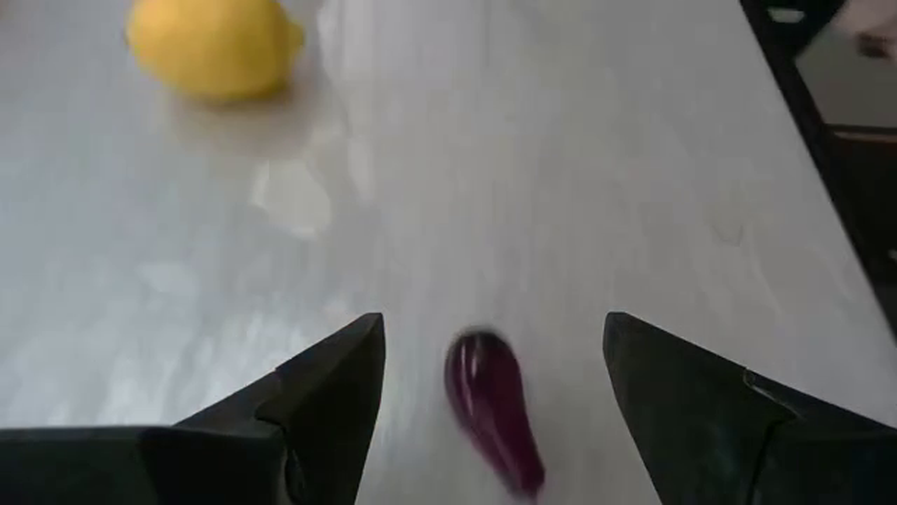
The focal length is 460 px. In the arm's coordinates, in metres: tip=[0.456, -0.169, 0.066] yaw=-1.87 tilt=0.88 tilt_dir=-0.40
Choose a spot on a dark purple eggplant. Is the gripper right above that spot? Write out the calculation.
Dark purple eggplant: at (494, 413)
Spot straight below the gripper: (467, 383)
Offset right in the picture: about 0.008 m
Offset up in the picture: about -0.009 m
Picture right, in the arm's axes = (cos(yaw), sin(yaw)) = (cos(-1.87), sin(-1.87)) = (-0.295, -0.956)
Picture up, in the arm's axes = (-sin(yaw), cos(yaw)) = (0.956, -0.295)
Move = offset right * picture right + offset up * picture up = 0.008 * (-0.295, -0.956) + (-0.009) * (0.956, -0.295) = (-0.011, -0.005) m
New position = tip + move = (0.456, -0.169) + (-0.011, -0.005) = (0.445, -0.174) m
Distance to move = sqrt((-0.011)^2 + (-0.005)^2) = 0.012 m
Lined up (within 0.02 m)? 0.012 < 0.02, so yes
